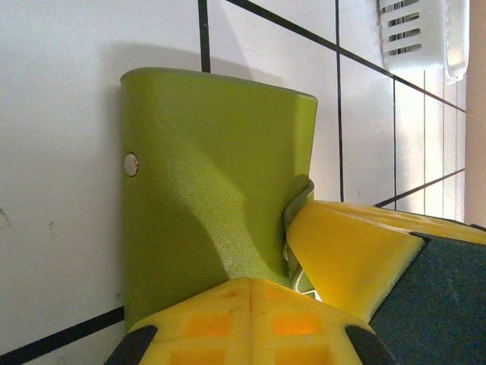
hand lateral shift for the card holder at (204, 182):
Left by 1.2 cm.
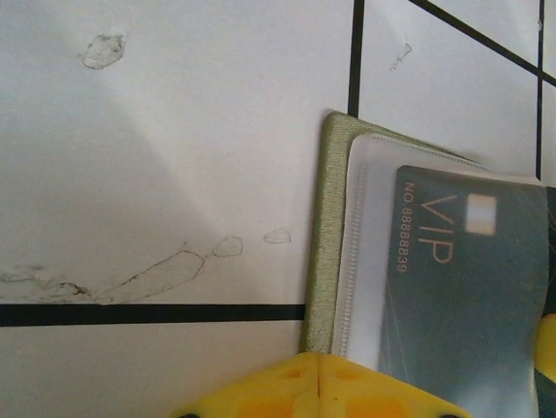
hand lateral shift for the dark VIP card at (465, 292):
Right by 4.4 cm.
